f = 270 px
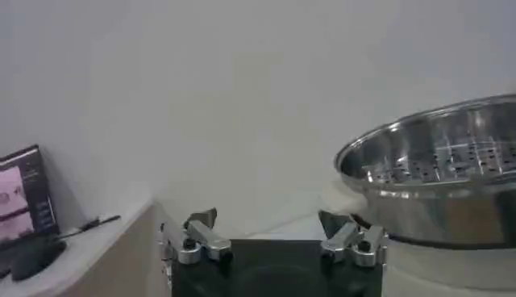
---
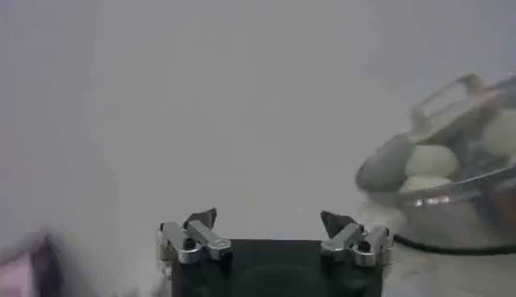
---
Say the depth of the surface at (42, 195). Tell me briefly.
Roughly 73.3 centimeters.
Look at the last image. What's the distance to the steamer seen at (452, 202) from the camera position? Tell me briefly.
23.9 centimeters from the camera.
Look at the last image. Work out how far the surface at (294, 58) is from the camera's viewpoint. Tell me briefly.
Maybe 65.1 centimeters.
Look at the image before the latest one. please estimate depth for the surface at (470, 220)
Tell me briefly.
Roughly 24.3 centimeters from the viewpoint.
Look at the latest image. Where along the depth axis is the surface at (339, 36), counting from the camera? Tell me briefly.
63.2 centimeters.
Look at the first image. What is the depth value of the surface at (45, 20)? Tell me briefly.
Close to 68.8 centimeters.
